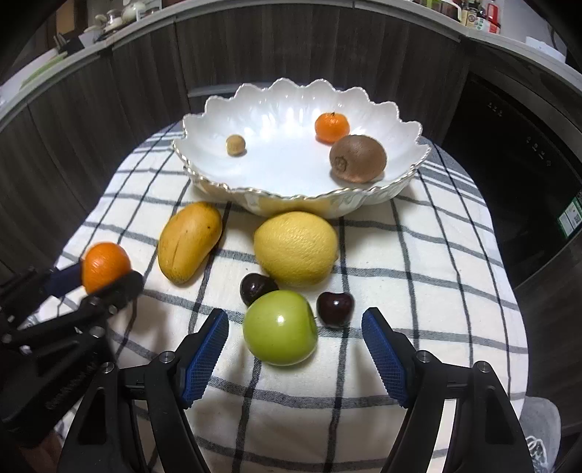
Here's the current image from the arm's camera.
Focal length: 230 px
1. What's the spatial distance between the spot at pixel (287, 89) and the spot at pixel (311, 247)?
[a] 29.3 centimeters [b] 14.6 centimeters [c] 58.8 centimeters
[a]
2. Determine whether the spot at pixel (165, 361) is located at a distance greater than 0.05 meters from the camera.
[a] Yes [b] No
[a]
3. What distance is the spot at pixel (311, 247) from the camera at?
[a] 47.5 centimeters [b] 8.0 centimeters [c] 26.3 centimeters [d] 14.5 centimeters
[d]
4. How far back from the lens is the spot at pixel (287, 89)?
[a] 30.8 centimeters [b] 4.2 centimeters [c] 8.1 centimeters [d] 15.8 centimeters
[a]
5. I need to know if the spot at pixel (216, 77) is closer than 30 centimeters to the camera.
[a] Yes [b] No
[b]
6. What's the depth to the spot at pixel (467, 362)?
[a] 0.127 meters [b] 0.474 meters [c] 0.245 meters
[a]
